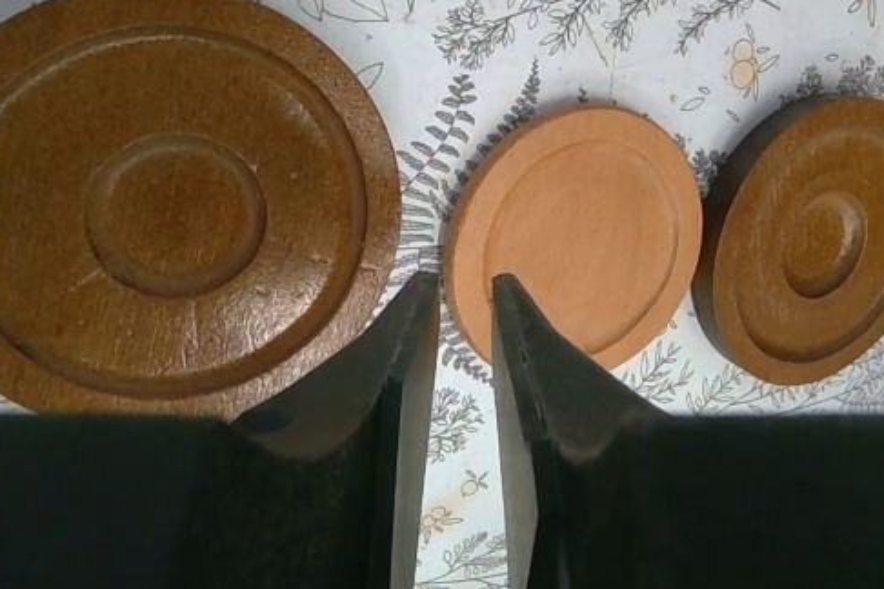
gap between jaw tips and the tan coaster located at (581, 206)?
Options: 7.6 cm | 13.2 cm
7.6 cm
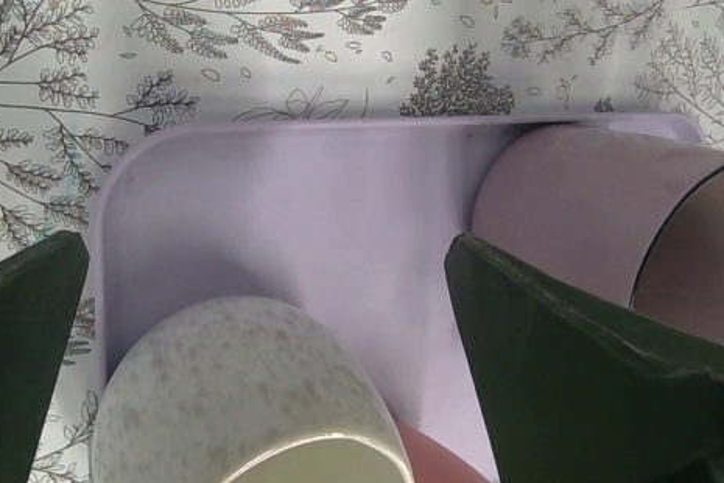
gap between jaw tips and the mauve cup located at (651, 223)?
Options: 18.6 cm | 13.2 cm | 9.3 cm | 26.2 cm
13.2 cm
